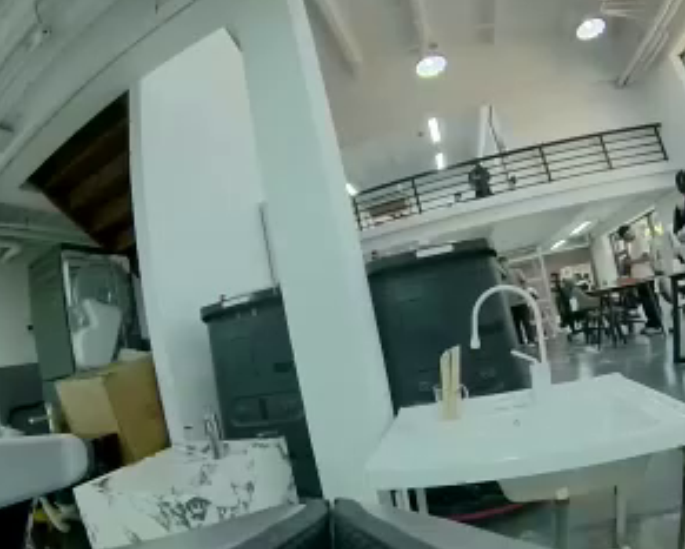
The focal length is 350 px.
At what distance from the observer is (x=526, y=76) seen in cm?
563.9

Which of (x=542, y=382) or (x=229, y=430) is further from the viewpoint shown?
(x=229, y=430)

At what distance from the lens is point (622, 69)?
5.138 metres

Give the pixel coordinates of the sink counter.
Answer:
(584, 427)

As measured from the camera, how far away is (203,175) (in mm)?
2076

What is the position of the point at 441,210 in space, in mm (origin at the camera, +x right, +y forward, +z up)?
(1665, 5958, 1093)

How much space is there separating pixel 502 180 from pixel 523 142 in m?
0.817

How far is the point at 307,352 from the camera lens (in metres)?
1.028

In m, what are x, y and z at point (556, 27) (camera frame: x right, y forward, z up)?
(3.663, 5.163, 4.377)

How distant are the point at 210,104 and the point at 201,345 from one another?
168.2cm

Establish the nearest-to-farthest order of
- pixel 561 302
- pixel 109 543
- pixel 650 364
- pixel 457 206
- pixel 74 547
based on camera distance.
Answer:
pixel 109 543, pixel 74 547, pixel 650 364, pixel 561 302, pixel 457 206

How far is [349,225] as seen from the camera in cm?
116.3

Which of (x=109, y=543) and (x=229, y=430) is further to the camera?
(x=229, y=430)

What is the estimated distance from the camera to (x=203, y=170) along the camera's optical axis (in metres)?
2.091

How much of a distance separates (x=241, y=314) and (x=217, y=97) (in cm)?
182.5

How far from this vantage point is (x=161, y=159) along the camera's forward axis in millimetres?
1758

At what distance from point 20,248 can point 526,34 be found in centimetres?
791.4

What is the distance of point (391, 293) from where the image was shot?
126.8 centimetres
